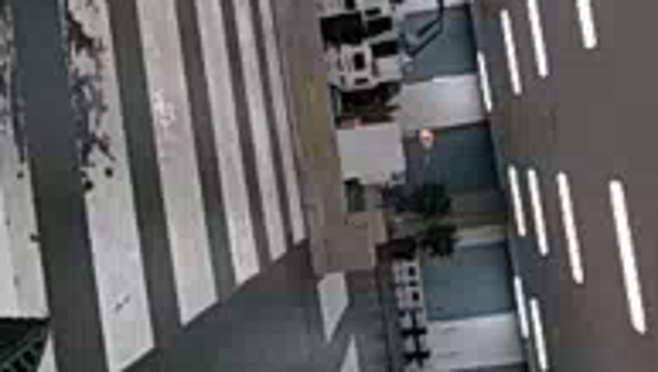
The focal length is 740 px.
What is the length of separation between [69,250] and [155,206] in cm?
76.7

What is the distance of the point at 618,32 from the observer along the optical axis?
18.098 ft

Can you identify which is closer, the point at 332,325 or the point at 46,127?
the point at 46,127

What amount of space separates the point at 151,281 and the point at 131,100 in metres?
0.724

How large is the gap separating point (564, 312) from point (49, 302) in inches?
338.27

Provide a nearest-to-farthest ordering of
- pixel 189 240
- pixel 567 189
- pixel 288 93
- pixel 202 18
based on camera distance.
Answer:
pixel 189 240, pixel 202 18, pixel 288 93, pixel 567 189

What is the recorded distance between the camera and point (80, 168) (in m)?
2.445

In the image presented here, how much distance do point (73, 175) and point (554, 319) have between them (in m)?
9.378

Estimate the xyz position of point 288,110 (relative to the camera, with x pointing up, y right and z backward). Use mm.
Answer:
(681, -374, -6597)

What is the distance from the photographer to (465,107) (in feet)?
47.151

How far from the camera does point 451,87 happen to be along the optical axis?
47.208 ft

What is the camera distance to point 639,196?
5730 mm

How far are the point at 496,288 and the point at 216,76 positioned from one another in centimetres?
1112.5

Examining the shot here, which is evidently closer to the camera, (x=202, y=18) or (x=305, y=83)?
(x=202, y=18)

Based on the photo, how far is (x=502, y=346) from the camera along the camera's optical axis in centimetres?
1436.2

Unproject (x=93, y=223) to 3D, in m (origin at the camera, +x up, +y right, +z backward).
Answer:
(-0.123, -0.796, -2.496)

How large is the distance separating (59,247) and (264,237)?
109.01 inches

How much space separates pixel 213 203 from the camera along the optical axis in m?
3.880

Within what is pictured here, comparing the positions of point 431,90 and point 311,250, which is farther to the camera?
point 431,90

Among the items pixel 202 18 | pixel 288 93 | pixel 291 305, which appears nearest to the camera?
pixel 202 18

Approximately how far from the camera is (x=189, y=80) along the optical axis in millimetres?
3757

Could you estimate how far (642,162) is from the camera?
544.4cm

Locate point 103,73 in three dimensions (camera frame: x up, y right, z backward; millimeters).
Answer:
(424, -845, -2728)
